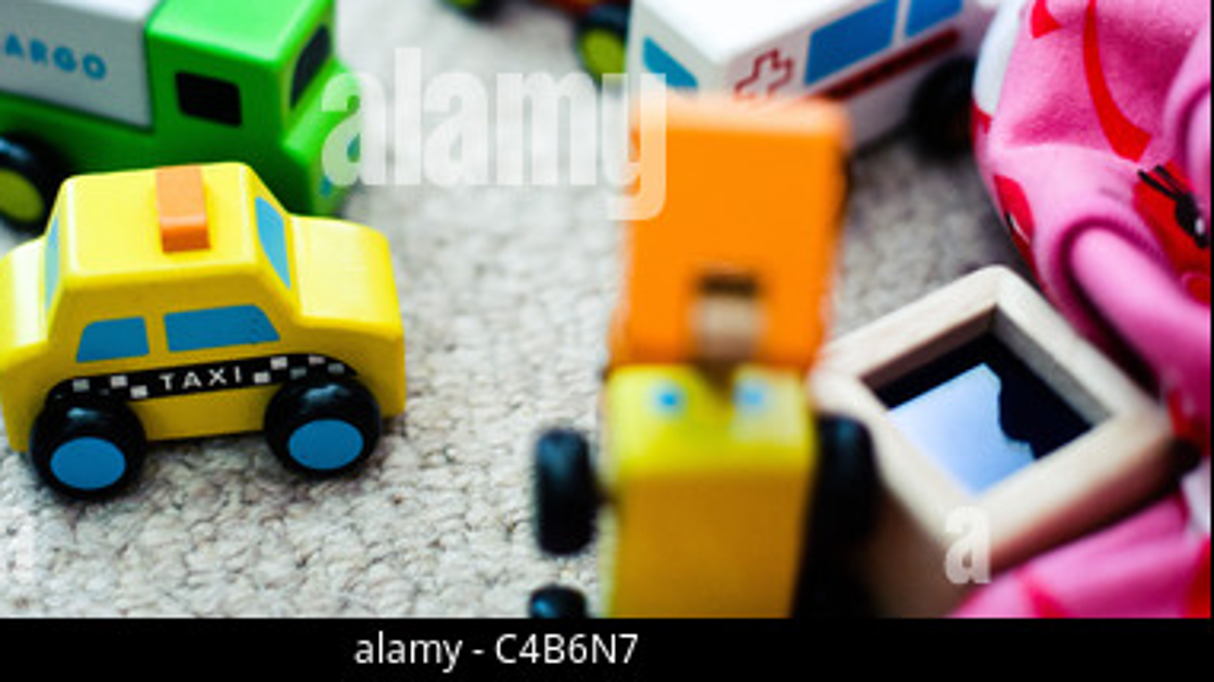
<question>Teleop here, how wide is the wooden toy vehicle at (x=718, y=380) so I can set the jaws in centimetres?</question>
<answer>3.5 cm</answer>
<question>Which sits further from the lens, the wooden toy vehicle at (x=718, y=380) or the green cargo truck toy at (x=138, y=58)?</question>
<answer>the green cargo truck toy</answer>
